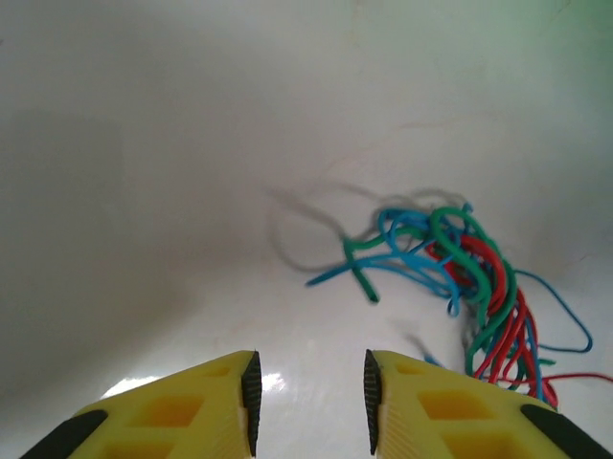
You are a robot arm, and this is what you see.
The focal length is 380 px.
The spot at column 225, row 144 or the spot at column 429, row 98, farther from camera? Answer in a sentence.
I think the spot at column 429, row 98.

Next: depth of the spot at column 533, row 151 minus depth of the spot at column 282, row 361. Tell me briefly.
6.8 centimetres more distance.

In this picture, how far from the camera is the spot at column 418, row 292? Answer in a sentence.
The camera is 16.1 centimetres from the spot at column 418, row 292.

Estimate how far from the lens the spot at column 484, row 269 is. Answer in a sentence.
It's 17.1 centimetres away.

Can you tell how far the spot at column 452, row 259 is from the camera? Tell me briefly.
16.1 centimetres.

What is the Euclidean distance between the spot at column 282, row 361 and the spot at column 429, row 98? Answer in a sentence.
They're about 11.4 centimetres apart.

how far the spot at column 533, row 151 from the spot at column 484, row 269
Tell me briefly.
Close to 7.4 centimetres.

